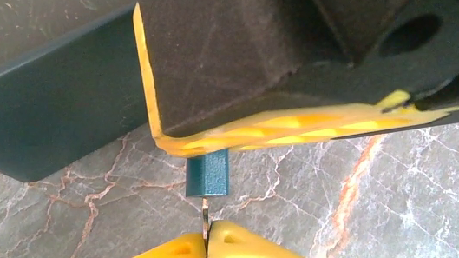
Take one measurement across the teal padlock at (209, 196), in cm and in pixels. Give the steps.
Real size: about 1.1 cm
Edges: (186, 196), (226, 196)
Size in pixels = 226 - 186 = 40 px
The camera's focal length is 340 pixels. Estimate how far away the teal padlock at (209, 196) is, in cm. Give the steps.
Distance = focal length * real size / size in pixels = 340 * 1.1 / 40 = 9.4 cm
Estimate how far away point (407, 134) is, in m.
0.153
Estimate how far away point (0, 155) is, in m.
0.117
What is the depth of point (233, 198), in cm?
14.4
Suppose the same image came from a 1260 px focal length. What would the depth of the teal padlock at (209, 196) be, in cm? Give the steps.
Distance = focal length * real size / size in pixels = 1260 * 1.1 / 40 = 34.6 cm
